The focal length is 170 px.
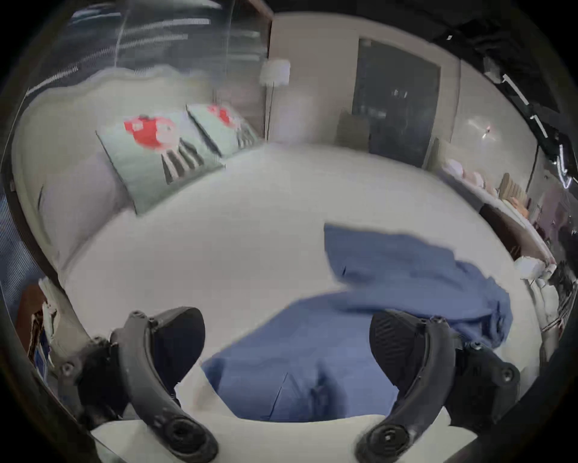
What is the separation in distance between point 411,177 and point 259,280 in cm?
106.8

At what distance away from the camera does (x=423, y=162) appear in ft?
7.480

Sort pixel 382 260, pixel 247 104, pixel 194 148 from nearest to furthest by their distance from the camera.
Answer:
pixel 382 260, pixel 194 148, pixel 247 104

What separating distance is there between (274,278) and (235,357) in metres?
0.136

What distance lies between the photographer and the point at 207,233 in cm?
34.5

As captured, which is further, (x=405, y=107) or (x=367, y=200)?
(x=405, y=107)

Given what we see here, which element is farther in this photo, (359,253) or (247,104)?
(247,104)

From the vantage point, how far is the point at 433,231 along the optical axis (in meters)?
0.409

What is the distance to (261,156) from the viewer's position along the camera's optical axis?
838 millimetres

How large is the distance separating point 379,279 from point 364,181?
51.1 cm

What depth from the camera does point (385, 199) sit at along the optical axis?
53.4 centimetres

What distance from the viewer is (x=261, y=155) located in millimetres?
857

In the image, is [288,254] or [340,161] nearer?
[288,254]

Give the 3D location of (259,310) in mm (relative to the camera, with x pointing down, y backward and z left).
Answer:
(113, -225, 42)

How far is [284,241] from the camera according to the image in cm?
34.0

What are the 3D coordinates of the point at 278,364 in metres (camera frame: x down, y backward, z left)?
(0.157, -0.163, 0.014)

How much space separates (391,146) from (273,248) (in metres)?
3.003

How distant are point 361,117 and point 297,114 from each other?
1151 millimetres

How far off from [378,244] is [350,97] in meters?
2.746

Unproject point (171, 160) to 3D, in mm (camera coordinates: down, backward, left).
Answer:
(-233, -445, 388)

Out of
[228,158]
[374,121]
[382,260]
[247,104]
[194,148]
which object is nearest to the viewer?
[382,260]

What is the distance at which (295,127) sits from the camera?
241.5 centimetres

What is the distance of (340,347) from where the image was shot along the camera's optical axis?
0.181 meters
